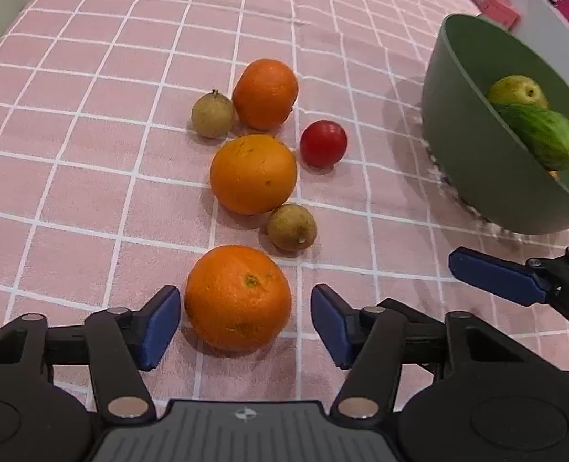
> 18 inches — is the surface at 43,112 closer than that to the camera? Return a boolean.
true
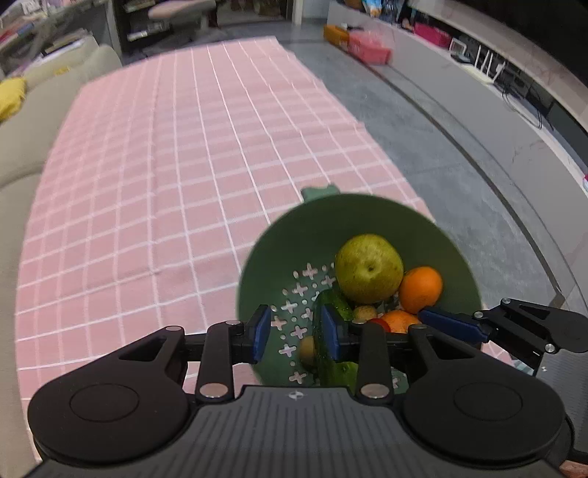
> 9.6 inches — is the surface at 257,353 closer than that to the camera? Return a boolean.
true
